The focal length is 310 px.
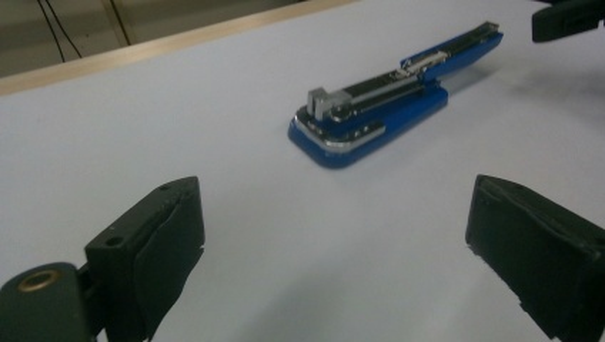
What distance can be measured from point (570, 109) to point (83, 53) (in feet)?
4.748

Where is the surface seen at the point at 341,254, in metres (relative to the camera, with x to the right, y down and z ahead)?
(0.021, 0.043, 0.159)

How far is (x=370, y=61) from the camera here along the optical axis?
0.310 m

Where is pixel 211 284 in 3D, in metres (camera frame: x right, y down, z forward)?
(-0.043, 0.054, 0.147)

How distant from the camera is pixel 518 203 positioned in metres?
0.075

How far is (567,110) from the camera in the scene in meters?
0.251

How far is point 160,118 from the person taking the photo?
242 millimetres

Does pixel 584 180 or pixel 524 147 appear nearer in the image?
pixel 584 180

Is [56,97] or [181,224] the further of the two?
[56,97]

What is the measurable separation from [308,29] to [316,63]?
0.296 ft

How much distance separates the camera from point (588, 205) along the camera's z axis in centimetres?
18.2

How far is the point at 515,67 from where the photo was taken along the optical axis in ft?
0.996

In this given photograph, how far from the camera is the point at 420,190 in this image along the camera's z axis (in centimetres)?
19.0

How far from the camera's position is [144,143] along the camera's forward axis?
8.73 inches

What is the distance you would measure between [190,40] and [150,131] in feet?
0.737

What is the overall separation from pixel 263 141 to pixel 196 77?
118 mm

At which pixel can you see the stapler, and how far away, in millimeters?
(378, 107), 224 millimeters

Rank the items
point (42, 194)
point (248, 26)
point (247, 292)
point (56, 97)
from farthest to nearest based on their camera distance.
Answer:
point (248, 26) > point (56, 97) > point (42, 194) > point (247, 292)
